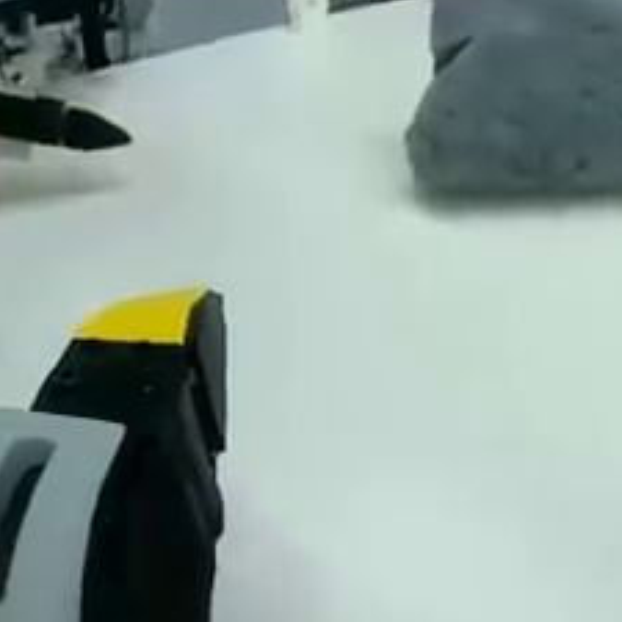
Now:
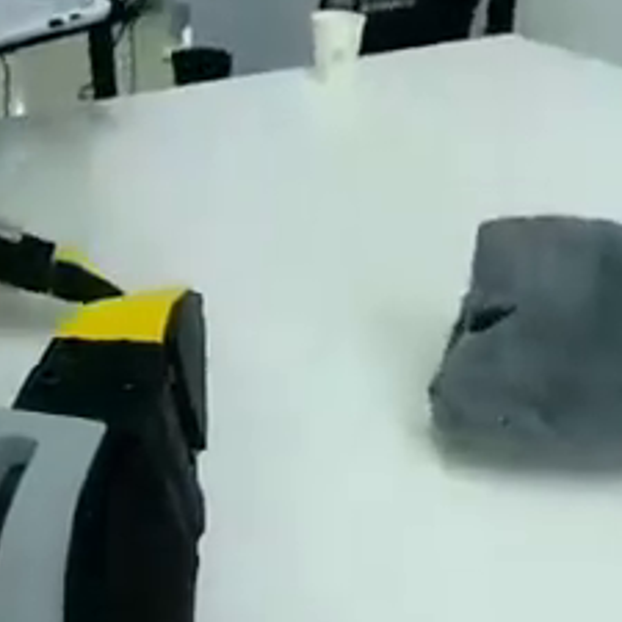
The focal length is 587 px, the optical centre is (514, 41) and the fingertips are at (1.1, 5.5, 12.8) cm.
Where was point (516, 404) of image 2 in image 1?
[488, 116]
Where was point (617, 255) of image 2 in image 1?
out of view
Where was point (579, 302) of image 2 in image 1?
[532, 29]
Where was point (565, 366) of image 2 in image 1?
[528, 82]
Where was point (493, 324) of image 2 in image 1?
[456, 56]
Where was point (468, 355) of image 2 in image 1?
[439, 86]
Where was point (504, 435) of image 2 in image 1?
[481, 155]
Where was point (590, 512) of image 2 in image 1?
[578, 230]
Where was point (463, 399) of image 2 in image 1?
[438, 122]
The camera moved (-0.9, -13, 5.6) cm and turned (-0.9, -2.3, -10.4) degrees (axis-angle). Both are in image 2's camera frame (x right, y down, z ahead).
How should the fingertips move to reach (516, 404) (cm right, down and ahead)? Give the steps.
Match in image 1: (488, 116)
Lens distortion: too large to triangulate
Depth by eye ≈ 22.5 cm
Right of the camera ≈ 0.1 cm
Down from the camera ≈ 16.1 cm
Offset = (right, down, depth) - fingertips = (0.1, 16.1, 22.5) - (1.1, 5.5, 12.8) = (-1.0, 10.6, 9.7) cm
Is that point where the fingertips would close? no
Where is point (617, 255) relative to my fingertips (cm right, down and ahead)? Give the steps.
Match in image 1: out of view, so can't triangulate
Depth by eye ≈ 27.7 cm
Right of the camera ≈ 5.2 cm
Down from the camera ≈ 10.7 cm
Offset = (right, down, depth) - fingertips = (5.2, 10.7, 27.7) - (1.1, 5.5, 12.8) = (4.1, 5.2, 14.9) cm
Is that point where the fingertips would close? no
